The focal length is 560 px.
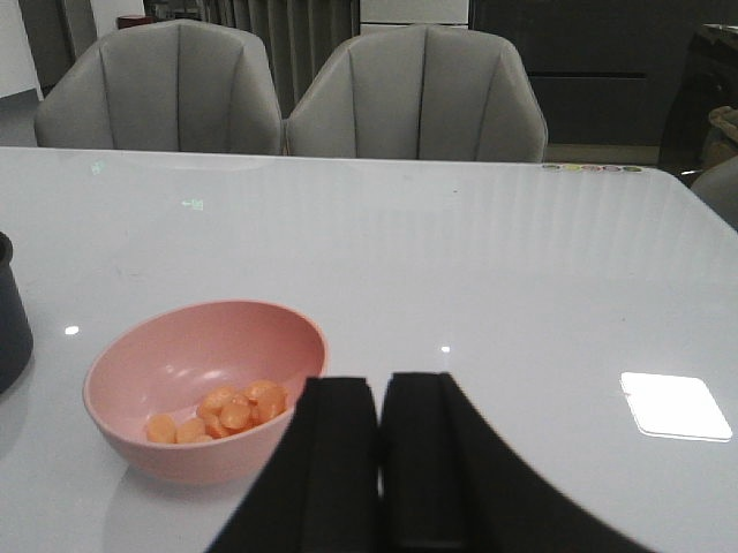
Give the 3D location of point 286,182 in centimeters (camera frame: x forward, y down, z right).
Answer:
(77.3, -11.3, -11.9)

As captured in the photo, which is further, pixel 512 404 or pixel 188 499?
pixel 512 404

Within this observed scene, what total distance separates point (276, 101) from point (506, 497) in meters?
1.042

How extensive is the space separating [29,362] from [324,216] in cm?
34.1

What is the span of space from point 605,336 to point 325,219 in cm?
33.8

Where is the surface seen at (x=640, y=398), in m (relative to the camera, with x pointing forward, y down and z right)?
(0.381, 0.089, 0.179)

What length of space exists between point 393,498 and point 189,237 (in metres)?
0.574

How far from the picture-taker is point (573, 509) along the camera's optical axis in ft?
0.241

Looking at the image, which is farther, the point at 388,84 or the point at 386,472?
the point at 388,84

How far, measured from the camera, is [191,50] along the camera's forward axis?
3.626 ft

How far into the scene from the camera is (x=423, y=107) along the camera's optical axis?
108.2 cm

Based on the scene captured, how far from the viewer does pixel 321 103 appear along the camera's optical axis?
104.2 cm

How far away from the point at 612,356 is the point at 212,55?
95.1 cm

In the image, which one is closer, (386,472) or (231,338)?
(386,472)

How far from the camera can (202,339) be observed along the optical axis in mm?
384

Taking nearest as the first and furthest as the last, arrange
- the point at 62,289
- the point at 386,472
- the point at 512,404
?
the point at 386,472
the point at 512,404
the point at 62,289

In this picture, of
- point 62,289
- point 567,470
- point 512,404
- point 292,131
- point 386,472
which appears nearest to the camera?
point 386,472

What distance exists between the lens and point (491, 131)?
3.319 feet

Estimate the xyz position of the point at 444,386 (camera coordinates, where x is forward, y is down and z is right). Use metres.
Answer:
(0.108, 0.023, 0.014)

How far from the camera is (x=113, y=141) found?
1.116 m

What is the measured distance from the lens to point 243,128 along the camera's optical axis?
3.489ft

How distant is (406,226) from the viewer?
2.094ft

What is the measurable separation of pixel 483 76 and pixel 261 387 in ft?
2.691
